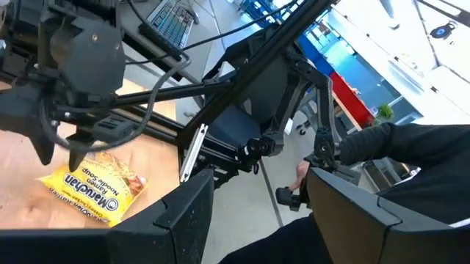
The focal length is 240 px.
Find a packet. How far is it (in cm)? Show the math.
Pixel: (87, 192)
Edge pixels: (76, 208), (110, 155)
Size in pixels = √((110 - 76)² + (208 - 155)²) = 63 px
True size ≈ 10.5 cm
Depth = focal length · true size / size in pixels = 240 · 10.5 / 63 = 40.0 cm
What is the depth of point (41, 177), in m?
0.37
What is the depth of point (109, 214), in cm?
38.0
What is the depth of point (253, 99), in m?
1.90
